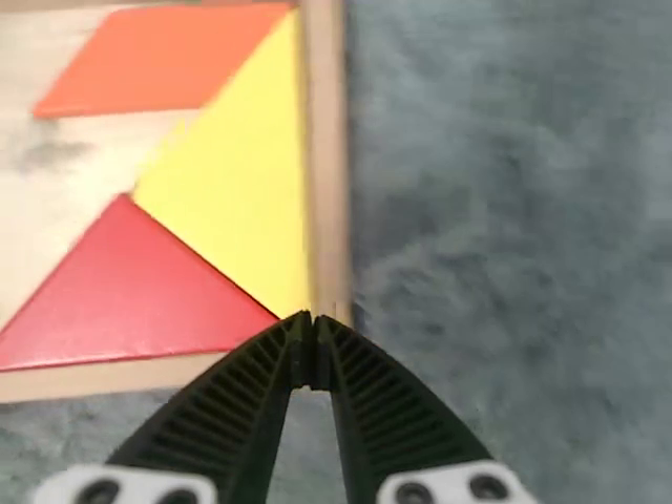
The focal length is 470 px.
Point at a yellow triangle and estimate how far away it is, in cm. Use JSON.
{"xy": [225, 184], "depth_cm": 13.9}
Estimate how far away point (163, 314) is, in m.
0.141
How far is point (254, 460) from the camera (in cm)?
8.6
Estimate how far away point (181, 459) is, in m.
0.080
